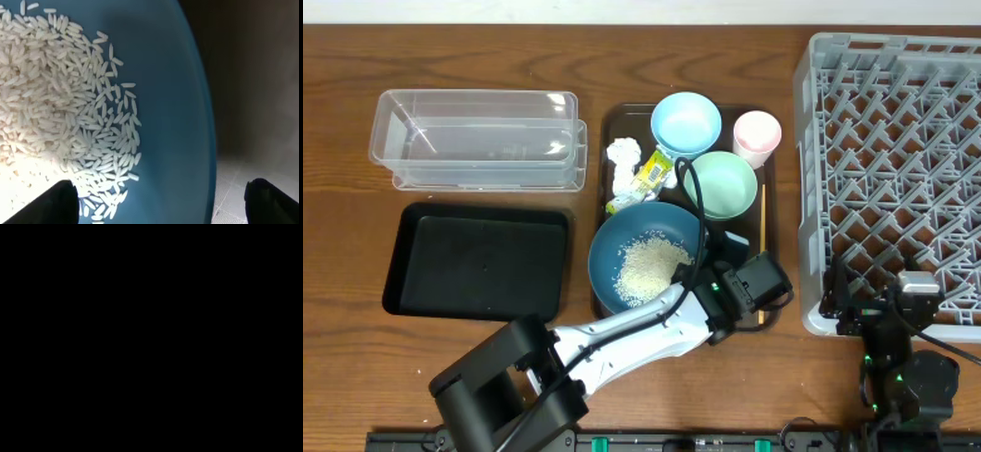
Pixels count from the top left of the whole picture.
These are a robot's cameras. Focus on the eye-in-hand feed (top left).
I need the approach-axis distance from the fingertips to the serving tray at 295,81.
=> 0.043 metres
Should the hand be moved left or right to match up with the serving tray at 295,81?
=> right
